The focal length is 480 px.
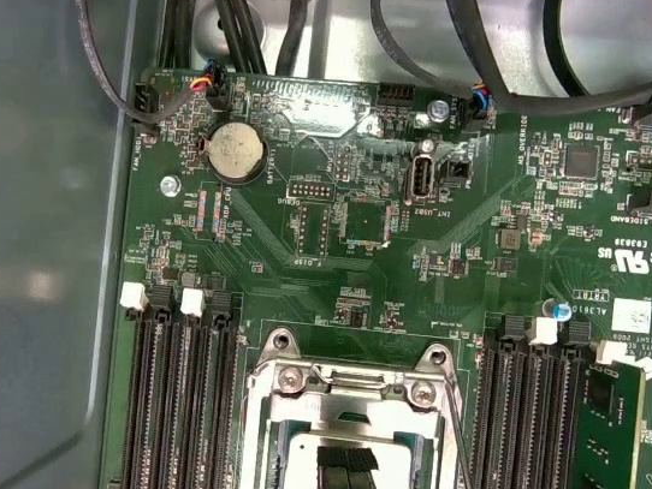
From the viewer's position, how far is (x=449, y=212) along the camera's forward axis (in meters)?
0.172

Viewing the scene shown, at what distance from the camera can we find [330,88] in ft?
0.576

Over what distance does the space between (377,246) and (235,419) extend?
0.265 ft

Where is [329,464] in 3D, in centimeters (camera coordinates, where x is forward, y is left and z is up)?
(13.4, -0.1, -6.3)

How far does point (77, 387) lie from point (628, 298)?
193mm

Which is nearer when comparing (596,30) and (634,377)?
(634,377)

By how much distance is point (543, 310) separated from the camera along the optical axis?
169 mm

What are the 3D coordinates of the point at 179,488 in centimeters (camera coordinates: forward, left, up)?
(16.6, 5.3, -8.8)

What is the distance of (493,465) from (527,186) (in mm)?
99

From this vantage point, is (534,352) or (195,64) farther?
(195,64)

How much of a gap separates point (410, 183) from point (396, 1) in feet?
0.263

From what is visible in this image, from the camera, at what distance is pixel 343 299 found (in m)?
0.171

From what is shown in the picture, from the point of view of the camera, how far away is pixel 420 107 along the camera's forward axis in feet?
0.573

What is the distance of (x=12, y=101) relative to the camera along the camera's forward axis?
0.114 metres

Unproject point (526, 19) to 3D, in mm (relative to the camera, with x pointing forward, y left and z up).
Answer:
(189, -78, 87)

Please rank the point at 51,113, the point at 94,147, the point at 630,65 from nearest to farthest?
the point at 51,113
the point at 94,147
the point at 630,65

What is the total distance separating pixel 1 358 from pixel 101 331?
4.9cm

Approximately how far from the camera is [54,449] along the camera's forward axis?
142 mm

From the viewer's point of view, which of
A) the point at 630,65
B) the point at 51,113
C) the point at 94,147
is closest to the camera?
the point at 51,113

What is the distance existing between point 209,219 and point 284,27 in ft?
0.279

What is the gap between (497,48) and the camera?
19.0 cm

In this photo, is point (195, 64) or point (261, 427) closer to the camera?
point (261, 427)

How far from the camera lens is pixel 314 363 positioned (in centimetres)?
16.5
